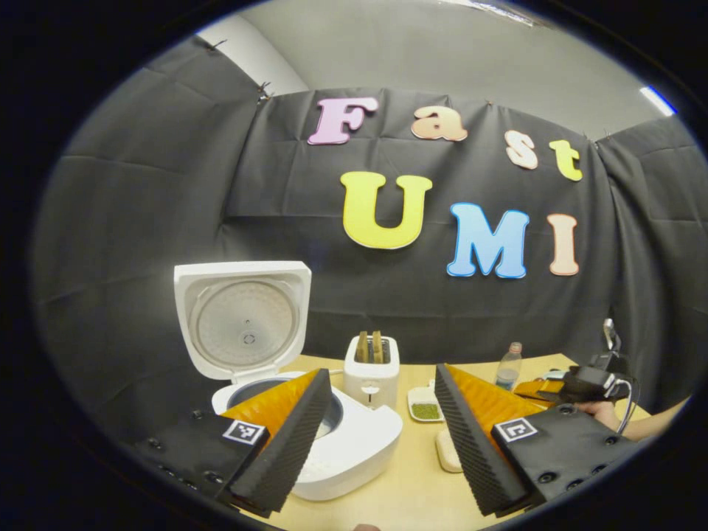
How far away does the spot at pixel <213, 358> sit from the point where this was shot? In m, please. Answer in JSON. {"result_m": 0.365}
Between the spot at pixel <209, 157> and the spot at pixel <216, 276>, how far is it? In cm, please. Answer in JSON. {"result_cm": 79.8}
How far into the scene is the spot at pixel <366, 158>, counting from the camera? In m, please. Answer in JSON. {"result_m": 0.877}
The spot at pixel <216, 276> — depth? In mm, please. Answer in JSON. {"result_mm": 319}
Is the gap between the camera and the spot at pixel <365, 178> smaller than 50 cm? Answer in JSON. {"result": false}
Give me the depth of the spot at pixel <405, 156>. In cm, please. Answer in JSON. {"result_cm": 85.8}
